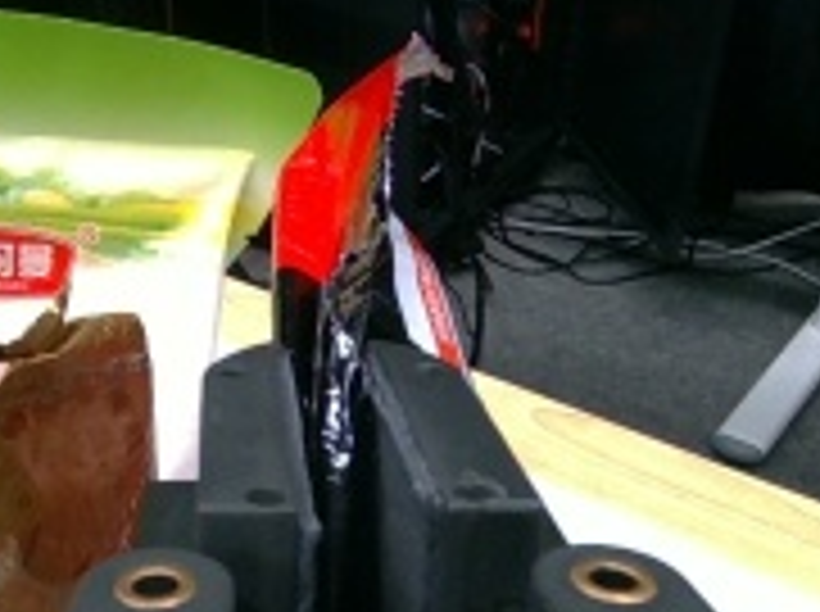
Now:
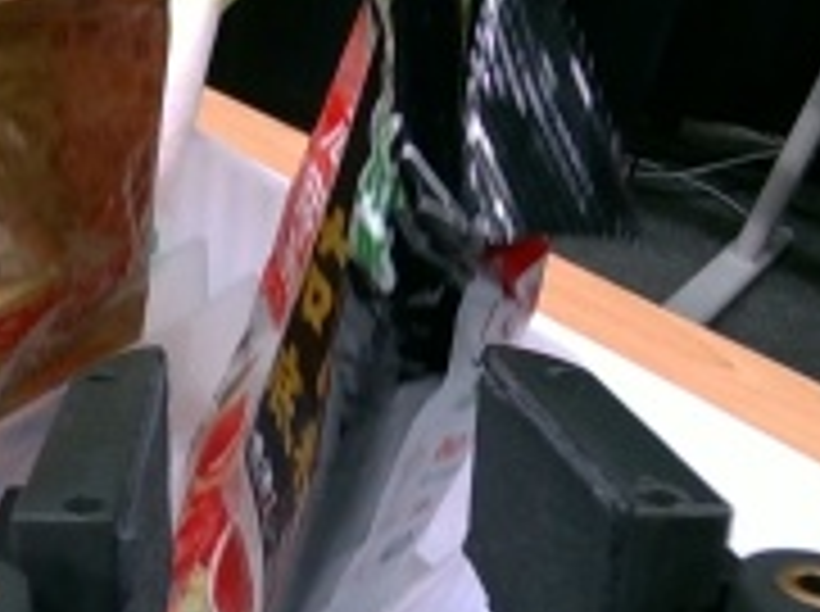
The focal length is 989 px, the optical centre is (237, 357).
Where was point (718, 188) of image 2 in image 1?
[785, 259]
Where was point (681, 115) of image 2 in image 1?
[734, 190]
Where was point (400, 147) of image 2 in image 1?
moved
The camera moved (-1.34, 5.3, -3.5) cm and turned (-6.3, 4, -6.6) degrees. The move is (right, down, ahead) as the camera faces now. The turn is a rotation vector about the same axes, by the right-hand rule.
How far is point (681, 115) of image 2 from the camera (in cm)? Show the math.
Same point in image 1: (734, 190)
Lens distortion: small
With the camera's turn undone = (734, 190) rotated by (6.3, -4, 6.6) degrees = (682, 138)
Parallax in y = 138 - 115 = 23 px
Pixels from centre = 138 - 357 = -219 px
Depth = (focal length * move down - pixels from centre * move ahead) / parallax = (989 * 5.3 - (-219) * (-3.5)) / 23 = (5241.7 - 766.5) / 23 = 4475.2 / 23 = 194.6 cm
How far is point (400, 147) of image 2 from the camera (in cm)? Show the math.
Same point in image 1: it moved, so can't triangulate
Depth ≈ 12.3 cm
